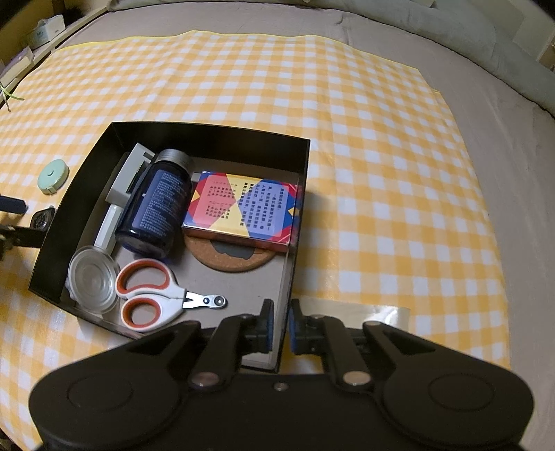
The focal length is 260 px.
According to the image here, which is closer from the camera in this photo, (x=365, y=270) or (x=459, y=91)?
(x=365, y=270)

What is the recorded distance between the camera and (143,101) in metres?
0.306

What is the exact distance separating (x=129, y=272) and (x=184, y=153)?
0.394ft

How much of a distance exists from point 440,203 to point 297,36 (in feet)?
1.498

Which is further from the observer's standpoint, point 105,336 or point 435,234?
point 435,234

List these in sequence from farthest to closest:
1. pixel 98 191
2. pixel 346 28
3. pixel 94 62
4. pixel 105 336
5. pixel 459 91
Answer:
pixel 346 28 → pixel 459 91 → pixel 94 62 → pixel 98 191 → pixel 105 336

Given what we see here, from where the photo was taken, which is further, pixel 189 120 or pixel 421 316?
pixel 189 120

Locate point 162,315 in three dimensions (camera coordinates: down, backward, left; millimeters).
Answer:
(61, -188, 98)

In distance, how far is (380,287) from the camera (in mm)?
228

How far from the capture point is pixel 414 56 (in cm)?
48.3

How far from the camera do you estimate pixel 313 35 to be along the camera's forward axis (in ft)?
1.465

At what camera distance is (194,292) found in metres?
0.208

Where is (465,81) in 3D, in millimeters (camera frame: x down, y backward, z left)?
(-443, -481, -508)

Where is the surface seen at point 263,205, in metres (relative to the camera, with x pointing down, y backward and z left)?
(-0.030, -0.217, 0.016)

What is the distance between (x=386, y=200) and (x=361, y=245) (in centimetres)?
6.9

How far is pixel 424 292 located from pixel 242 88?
1.168ft

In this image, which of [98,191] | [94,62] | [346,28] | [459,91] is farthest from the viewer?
[346,28]

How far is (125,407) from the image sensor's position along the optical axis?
0.037m

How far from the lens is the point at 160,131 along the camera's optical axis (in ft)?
0.689

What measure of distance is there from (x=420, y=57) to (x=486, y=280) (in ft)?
1.982

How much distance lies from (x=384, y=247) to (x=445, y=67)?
0.660 meters

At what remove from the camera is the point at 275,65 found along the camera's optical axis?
36.3cm

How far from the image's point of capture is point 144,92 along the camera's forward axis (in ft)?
1.040
